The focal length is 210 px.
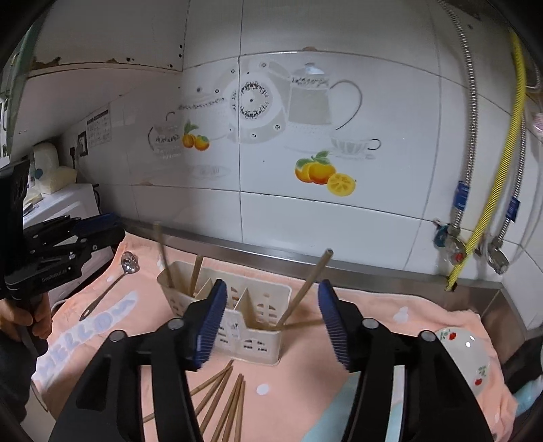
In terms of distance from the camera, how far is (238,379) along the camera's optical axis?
0.26 meters

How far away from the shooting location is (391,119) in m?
0.25

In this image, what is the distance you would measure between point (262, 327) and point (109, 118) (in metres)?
0.65

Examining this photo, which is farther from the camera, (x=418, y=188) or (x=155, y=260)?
(x=155, y=260)

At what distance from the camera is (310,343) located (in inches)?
13.03

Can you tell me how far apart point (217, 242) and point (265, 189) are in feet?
0.51

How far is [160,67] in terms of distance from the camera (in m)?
0.25

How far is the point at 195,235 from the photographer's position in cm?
44.9

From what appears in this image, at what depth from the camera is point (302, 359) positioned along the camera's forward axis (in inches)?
11.83

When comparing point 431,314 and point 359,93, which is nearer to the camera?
point 359,93

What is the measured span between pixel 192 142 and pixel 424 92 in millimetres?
417

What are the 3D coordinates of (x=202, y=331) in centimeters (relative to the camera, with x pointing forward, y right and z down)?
(7.4, -2.8, 4.5)

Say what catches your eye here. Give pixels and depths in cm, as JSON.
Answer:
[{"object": "steel counter lip", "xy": [339, 262], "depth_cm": 37.0}, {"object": "pink towel", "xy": [305, 381], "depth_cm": 26.0}, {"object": "white slotted utensil caddy", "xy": [244, 323], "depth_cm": 24.1}, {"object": "metal spoon", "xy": [115, 282], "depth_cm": 43.0}]

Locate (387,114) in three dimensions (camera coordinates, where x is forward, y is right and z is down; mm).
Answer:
(249, 173, -162)

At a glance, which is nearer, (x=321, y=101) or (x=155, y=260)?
(x=321, y=101)

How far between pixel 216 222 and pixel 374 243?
314 millimetres

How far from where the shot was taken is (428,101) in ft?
0.70

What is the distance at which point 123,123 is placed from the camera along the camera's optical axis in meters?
0.39
